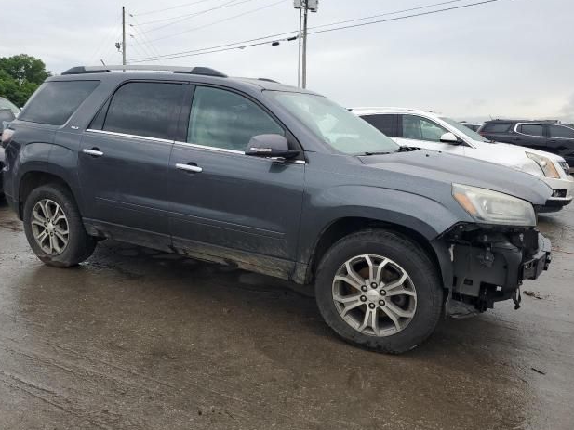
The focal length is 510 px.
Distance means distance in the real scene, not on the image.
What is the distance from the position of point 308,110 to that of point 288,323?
65.1 inches

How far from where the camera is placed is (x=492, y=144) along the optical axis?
28.0ft

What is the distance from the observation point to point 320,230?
136 inches

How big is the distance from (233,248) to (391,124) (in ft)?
18.2

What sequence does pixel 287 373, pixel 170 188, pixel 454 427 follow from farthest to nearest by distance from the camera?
1. pixel 170 188
2. pixel 287 373
3. pixel 454 427

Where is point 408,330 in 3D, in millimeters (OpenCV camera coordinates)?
(777, 735, 3238)

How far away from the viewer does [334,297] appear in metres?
3.42

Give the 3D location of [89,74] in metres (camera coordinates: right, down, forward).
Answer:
(-1.84, -1.31, 4.74)

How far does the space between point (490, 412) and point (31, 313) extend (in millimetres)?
3215

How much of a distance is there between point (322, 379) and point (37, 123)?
3.67m

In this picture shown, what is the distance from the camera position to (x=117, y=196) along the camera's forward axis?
4.31 meters

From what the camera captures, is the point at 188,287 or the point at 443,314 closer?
the point at 443,314

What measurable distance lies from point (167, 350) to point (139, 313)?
71 cm

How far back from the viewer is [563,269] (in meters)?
5.49

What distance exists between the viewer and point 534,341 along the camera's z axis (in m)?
3.63

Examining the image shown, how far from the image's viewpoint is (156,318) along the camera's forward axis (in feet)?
12.5

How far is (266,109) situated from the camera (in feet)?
12.3

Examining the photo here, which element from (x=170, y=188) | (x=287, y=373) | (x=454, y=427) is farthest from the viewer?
(x=170, y=188)

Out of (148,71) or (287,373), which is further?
(148,71)

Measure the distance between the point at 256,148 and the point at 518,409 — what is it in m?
2.21

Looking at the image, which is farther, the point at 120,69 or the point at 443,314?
the point at 120,69

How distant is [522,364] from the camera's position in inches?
129

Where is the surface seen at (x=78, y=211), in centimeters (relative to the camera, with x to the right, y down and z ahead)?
(-190, -3, 464)
